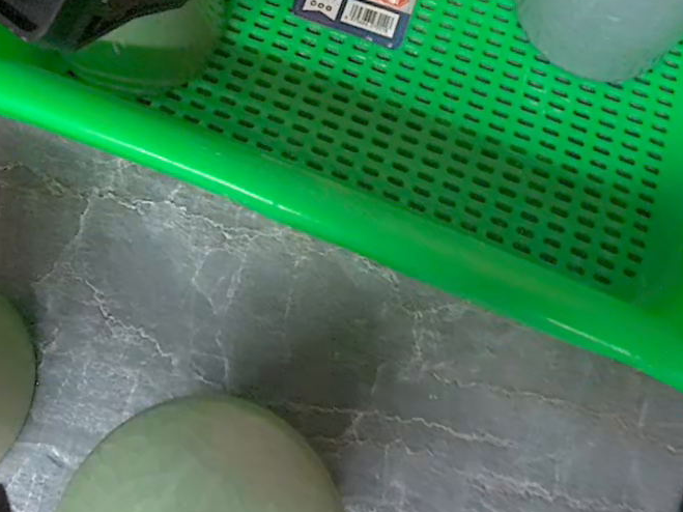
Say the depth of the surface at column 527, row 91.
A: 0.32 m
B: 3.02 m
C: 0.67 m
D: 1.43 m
A: 0.32 m

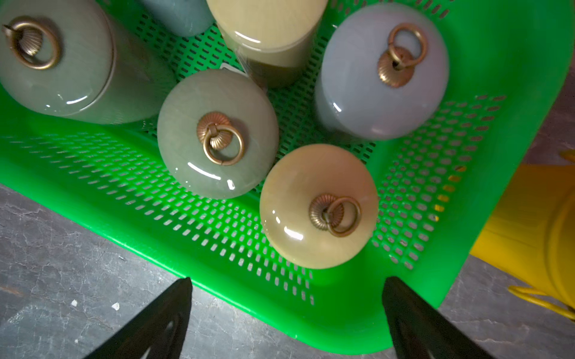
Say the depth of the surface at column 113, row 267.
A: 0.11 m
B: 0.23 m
B: 0.23 m

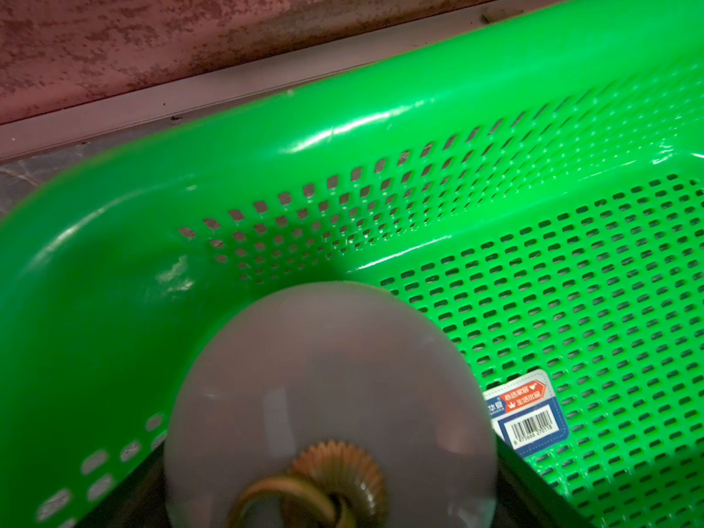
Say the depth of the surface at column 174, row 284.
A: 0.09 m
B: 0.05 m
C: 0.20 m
A: 0.09 m

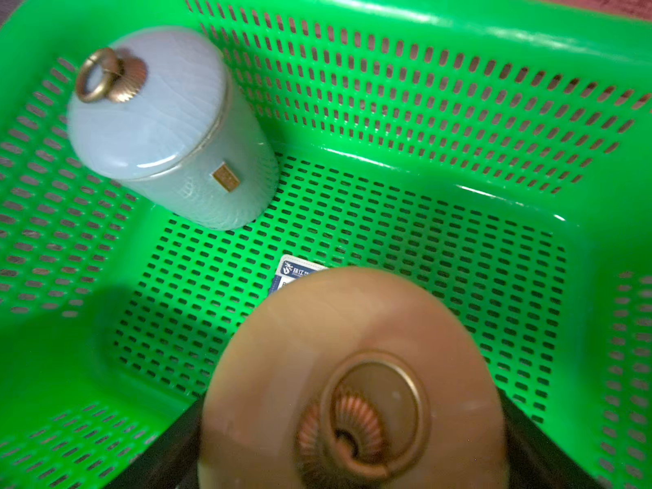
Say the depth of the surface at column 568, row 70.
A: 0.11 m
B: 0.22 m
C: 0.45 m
A: 0.11 m

